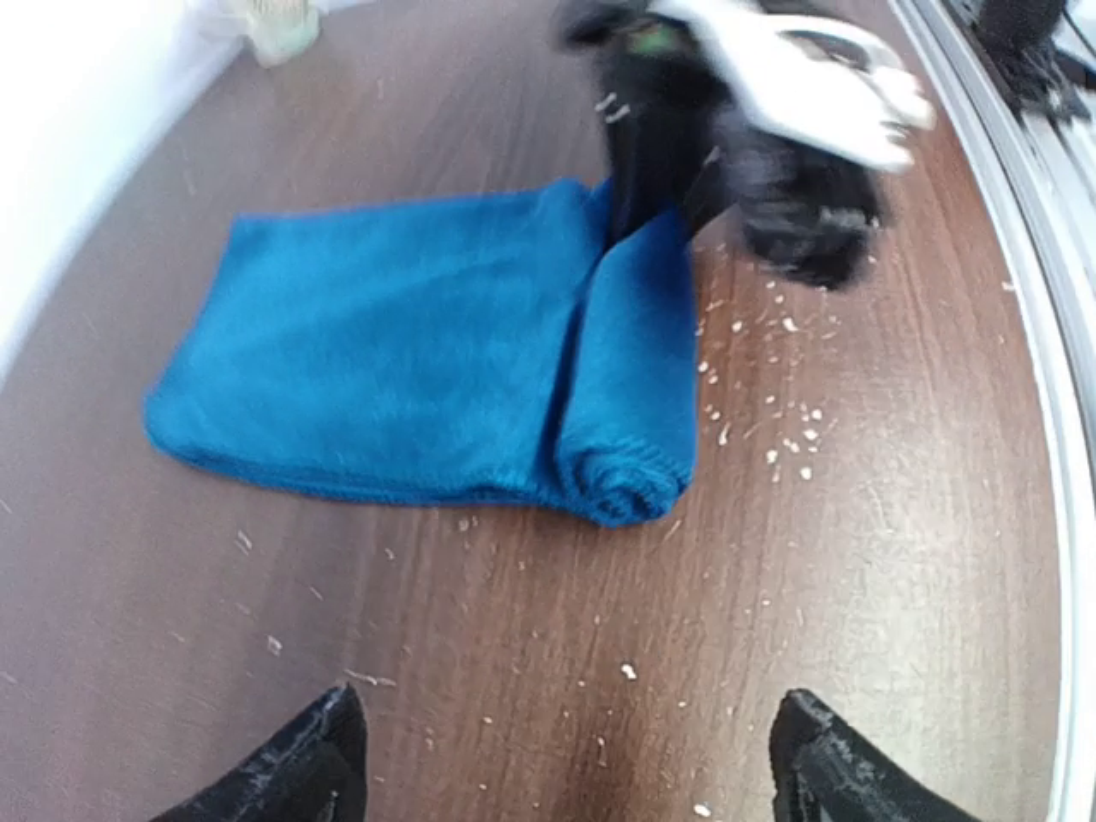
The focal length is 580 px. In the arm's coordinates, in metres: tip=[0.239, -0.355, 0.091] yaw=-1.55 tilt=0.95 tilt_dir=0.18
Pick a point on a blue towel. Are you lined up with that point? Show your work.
Blue towel: at (439, 351)
Spot straight below the gripper: (623, 724)
Gap right in the picture ≈ -0.068 m
Gap up in the picture ≈ 0.139 m
Picture right, in the arm's axes = (cos(yaw), sin(yaw)) = (cos(-1.55), sin(-1.55)) = (0.021, -1.000)
Picture up, in the arm's axes = (-sin(yaw), cos(yaw)) = (1.000, 0.021)
Move = gap right * picture right + gap up * picture up = -0.068 * (0.021, -1.000) + 0.139 * (1.000, 0.021) = (0.138, 0.071) m
New position = tip + move = (0.239, -0.355) + (0.138, 0.071) = (0.377, -0.284) m
Distance to move = sqrt(0.138^2 + 0.071^2) = 0.155 m
Lined up (within 0.02 m)? 0.155 >= 0.02, so no
